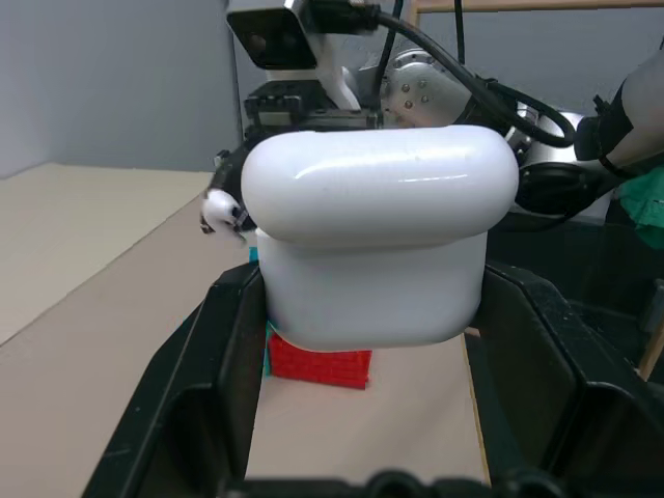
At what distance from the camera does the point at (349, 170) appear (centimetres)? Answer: About 7 cm.
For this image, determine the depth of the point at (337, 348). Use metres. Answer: Around 0.09 m.
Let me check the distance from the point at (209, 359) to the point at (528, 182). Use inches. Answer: ~12 in
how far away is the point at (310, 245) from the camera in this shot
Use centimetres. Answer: Around 8 cm.
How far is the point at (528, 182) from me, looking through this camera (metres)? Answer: I'd estimate 0.31 m.
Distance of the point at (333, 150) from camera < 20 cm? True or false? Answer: true
